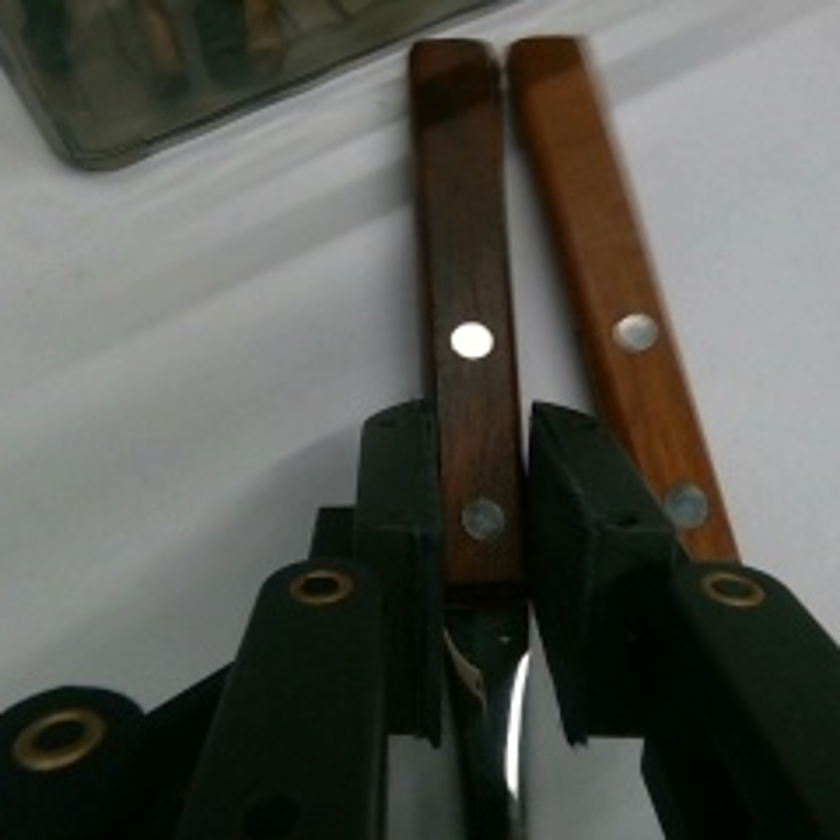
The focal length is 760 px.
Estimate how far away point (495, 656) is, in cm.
8.8
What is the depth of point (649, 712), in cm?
7.5
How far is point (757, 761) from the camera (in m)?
0.052
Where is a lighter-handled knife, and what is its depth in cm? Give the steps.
Position in the image: (607, 295)
Edges: (576, 313), (656, 289)
Span in the image = √((656 - 576)² + (313 - 289)²) = 84 px
Actual span ≈ 1.3 cm
Distance = focal length × actual span / span in the image = 760 × 1.3 / 84 = 11.8 cm
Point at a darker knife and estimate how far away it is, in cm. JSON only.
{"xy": [467, 316], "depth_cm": 9.9}
